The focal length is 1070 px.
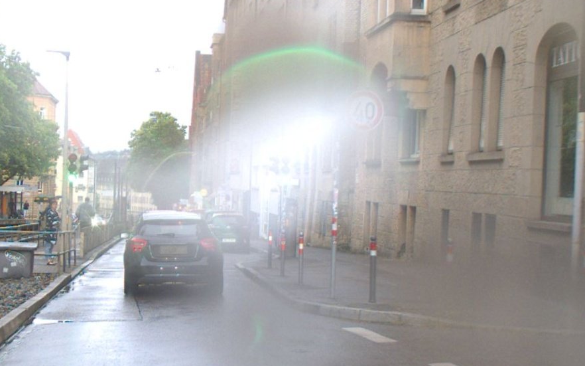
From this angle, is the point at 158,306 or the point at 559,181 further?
the point at 559,181

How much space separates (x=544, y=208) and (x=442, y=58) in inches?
279

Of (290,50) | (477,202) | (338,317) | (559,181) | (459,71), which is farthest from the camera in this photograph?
(290,50)

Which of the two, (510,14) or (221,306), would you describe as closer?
(221,306)

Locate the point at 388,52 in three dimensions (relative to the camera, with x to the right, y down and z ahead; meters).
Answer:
(2.39, -3.12, 27.37)

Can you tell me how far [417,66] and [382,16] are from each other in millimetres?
2178

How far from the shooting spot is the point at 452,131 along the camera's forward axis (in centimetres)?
2545

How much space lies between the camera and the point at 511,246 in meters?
20.6

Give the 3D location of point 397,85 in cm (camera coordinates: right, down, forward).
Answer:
(257, -229, 2681)

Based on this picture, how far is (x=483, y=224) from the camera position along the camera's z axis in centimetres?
2232

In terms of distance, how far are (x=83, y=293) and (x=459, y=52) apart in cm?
1025

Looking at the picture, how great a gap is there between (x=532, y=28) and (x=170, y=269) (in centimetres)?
776

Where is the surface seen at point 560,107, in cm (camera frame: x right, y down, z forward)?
(473, -126, 1961)

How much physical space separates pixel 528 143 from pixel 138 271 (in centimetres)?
740

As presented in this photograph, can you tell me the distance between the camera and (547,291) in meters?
16.7

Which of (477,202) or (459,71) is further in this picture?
(459,71)

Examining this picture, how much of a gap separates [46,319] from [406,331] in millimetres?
5044

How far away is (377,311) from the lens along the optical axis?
14120 millimetres

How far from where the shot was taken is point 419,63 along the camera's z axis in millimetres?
26860

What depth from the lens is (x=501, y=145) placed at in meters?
22.0

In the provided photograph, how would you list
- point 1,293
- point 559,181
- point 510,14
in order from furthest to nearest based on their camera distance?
point 510,14 → point 559,181 → point 1,293

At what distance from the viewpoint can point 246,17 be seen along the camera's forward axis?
75.1 meters

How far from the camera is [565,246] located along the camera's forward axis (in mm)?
18023
